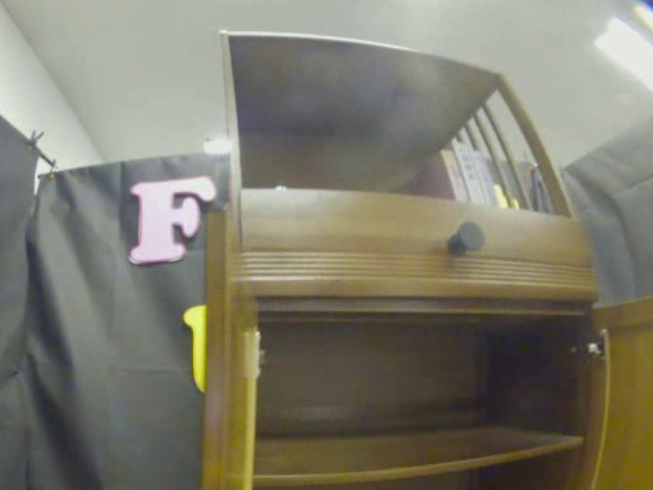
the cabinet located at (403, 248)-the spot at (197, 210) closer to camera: the cabinet located at (403, 248)
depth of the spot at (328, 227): 224 mm
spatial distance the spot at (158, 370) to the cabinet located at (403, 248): 452 mm
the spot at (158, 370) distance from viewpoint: 525 mm
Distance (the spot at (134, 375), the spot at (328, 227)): 452 mm
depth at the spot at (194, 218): 637 mm
